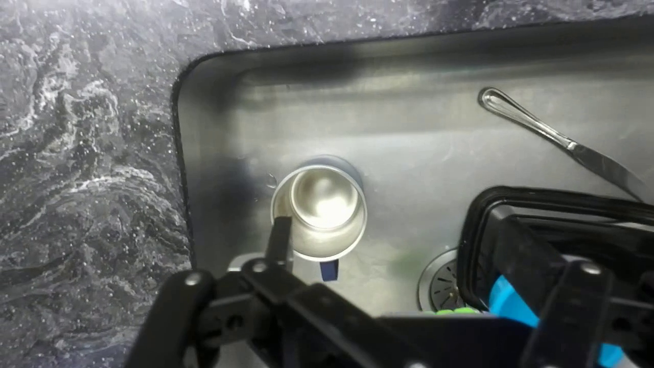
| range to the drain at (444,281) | 17 inches |
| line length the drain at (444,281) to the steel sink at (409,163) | 6 inches |
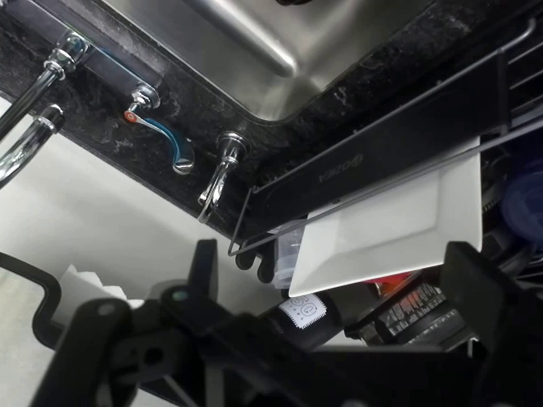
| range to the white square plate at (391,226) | 14 inches |
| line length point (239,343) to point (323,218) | 14 inches |
